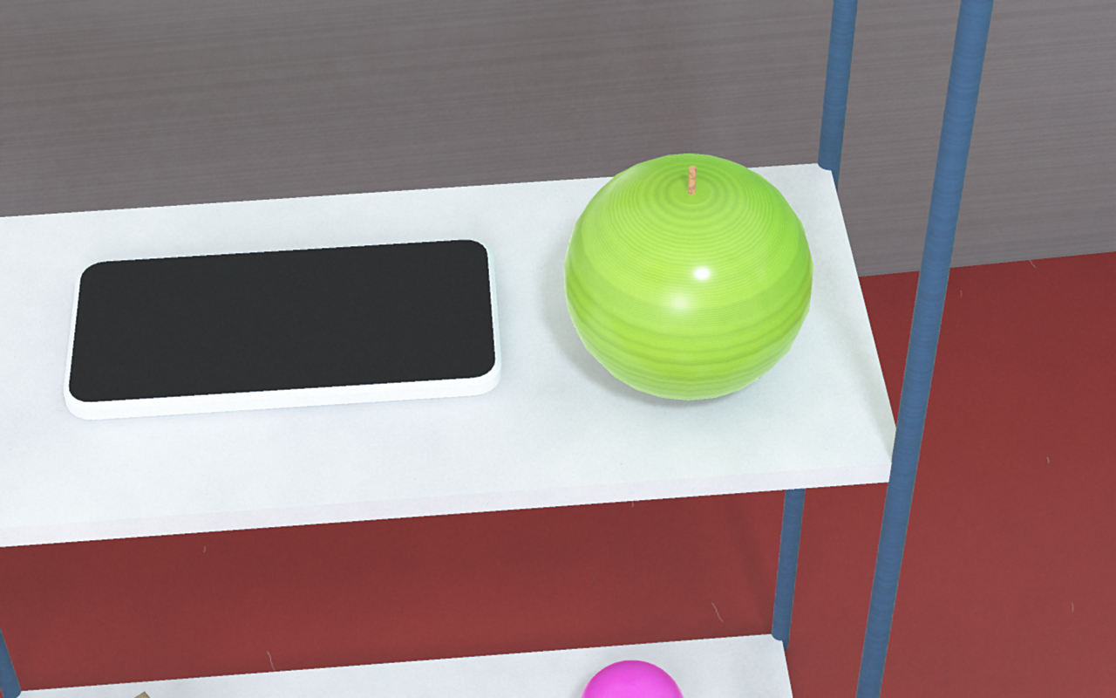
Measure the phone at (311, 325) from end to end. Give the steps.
Actual size ~ 15.0 cm
Endpoints: (69, 341), (497, 314)
Size in the image = sqrt((497 - 69)**2 + (341 - 314)**2) = 429 px
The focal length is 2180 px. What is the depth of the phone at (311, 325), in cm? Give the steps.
Depth = focal length * actual size / size in the image = 2180 * 15.0 / 429 = 76.2 cm
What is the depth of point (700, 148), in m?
1.148
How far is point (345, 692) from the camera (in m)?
1.033
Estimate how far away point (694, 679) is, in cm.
103.5
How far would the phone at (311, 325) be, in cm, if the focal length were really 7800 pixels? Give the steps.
Depth = focal length * actual size / size in the image = 7800 * 15.0 / 429 = 272.7 cm
